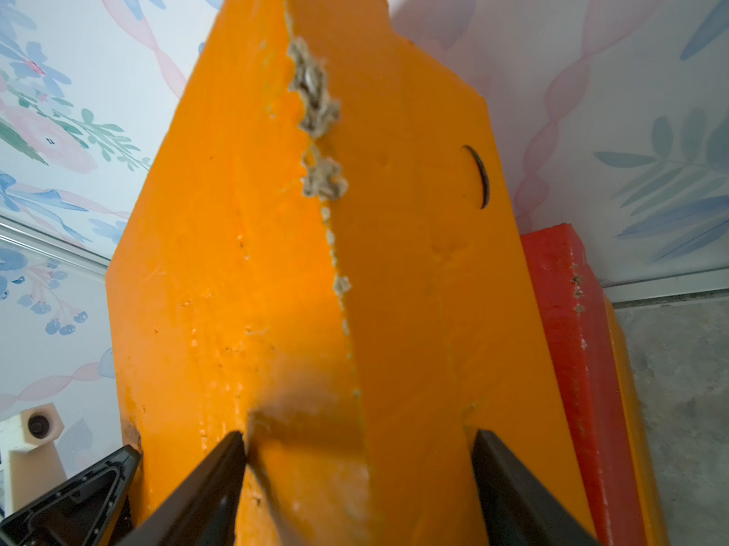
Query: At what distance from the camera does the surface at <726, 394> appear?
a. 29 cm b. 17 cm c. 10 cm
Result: a
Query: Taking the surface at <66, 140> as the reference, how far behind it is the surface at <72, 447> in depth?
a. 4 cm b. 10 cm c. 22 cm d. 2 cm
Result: c
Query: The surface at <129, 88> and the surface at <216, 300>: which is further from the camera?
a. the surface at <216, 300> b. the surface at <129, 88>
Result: b
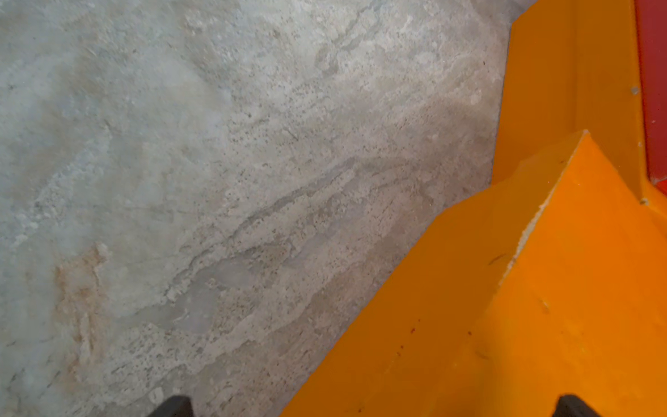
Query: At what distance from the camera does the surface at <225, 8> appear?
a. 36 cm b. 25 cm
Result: b
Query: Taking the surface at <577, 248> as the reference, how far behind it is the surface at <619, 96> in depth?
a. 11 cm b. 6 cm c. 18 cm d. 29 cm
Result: b
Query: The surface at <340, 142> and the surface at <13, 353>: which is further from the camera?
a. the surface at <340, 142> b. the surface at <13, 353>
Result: a
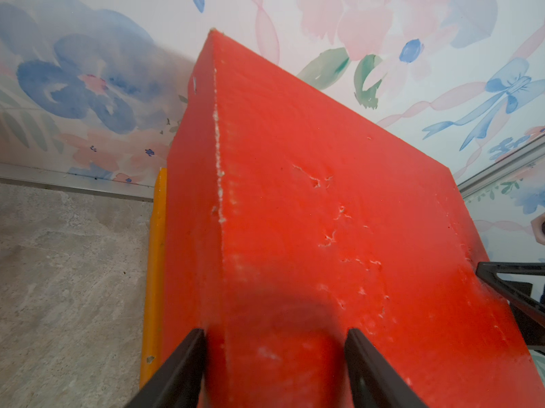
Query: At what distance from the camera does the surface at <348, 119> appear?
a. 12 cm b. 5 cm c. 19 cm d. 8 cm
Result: c
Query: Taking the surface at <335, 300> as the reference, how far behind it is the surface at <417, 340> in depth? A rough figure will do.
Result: 3 cm
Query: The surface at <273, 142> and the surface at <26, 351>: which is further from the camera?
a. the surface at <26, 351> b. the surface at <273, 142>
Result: a
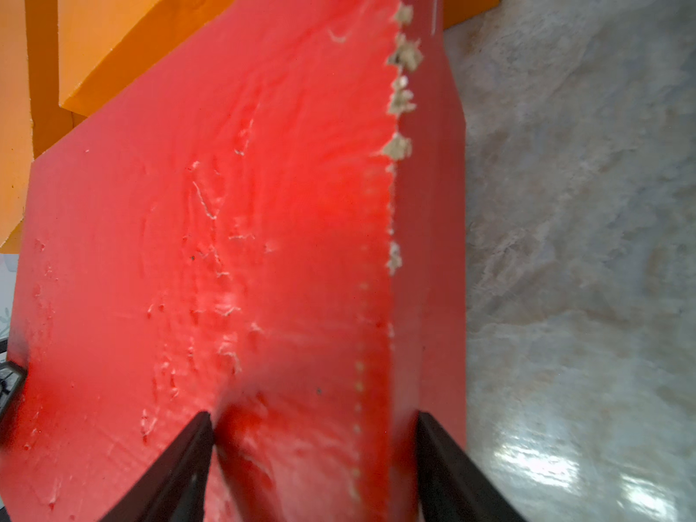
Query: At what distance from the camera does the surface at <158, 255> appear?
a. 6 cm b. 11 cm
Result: b
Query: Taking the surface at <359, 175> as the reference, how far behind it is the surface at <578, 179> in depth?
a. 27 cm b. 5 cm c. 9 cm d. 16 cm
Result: c
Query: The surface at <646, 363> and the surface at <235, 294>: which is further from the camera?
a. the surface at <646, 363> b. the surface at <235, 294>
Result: a
